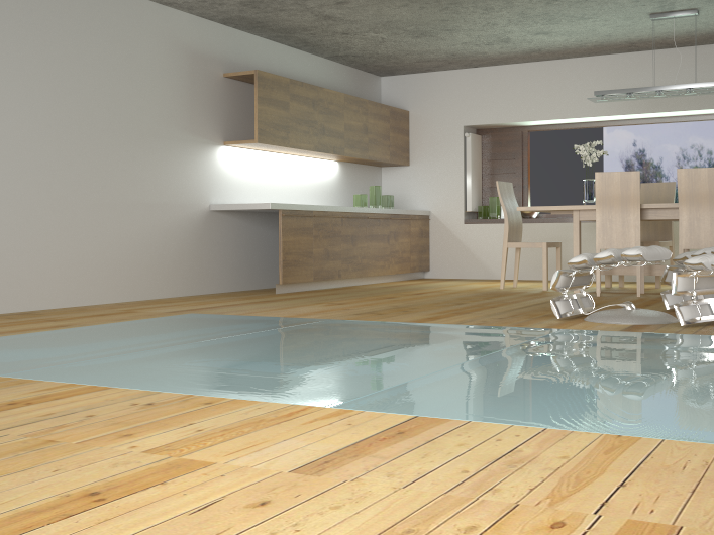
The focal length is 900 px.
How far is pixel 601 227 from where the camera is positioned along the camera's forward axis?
7271 millimetres

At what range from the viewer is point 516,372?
328 centimetres

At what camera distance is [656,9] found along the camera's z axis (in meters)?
7.55

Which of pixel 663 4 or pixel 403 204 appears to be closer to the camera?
pixel 663 4

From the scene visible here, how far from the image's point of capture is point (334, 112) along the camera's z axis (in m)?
9.17

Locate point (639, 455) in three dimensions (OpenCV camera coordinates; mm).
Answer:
(648, 431, 2043)

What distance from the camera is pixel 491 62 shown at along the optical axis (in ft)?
32.5

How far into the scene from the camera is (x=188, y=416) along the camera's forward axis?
258 centimetres

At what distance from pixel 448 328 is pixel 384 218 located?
15.7 ft

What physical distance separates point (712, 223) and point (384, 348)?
153 inches

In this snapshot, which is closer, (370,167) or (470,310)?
(470,310)

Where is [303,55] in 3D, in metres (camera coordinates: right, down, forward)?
(-0.56, -2.23, 9.34)

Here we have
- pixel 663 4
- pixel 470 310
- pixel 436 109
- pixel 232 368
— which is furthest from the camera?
pixel 436 109

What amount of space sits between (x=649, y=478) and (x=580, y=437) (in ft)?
1.27

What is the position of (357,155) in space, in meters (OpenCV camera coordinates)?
(0.00, -1.20, 9.58)

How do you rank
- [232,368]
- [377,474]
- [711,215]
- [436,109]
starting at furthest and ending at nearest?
[436,109]
[711,215]
[232,368]
[377,474]

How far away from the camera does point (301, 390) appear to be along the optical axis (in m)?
2.98

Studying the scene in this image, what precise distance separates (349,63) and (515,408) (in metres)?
7.86

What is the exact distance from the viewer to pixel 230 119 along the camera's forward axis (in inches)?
326

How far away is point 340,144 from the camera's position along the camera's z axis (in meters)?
9.29

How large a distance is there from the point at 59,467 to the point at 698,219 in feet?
19.4

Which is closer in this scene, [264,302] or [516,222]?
[264,302]

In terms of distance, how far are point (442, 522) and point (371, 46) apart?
7.99 m
